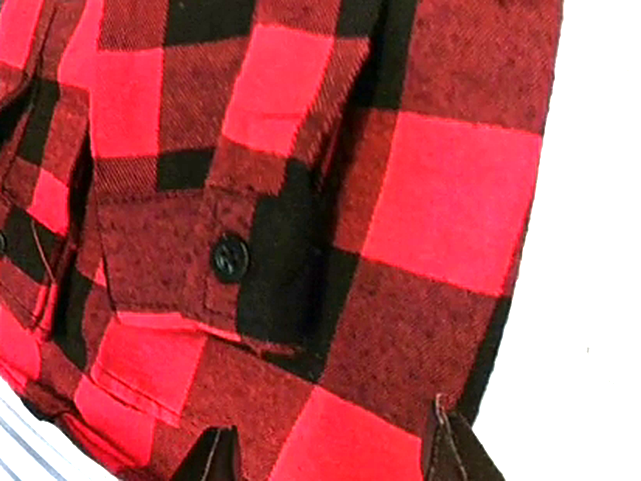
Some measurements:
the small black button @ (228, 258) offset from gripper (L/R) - left: 0.9 inches
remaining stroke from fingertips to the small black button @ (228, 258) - 2.2 inches
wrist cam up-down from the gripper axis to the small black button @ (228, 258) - up: 0.3 inches
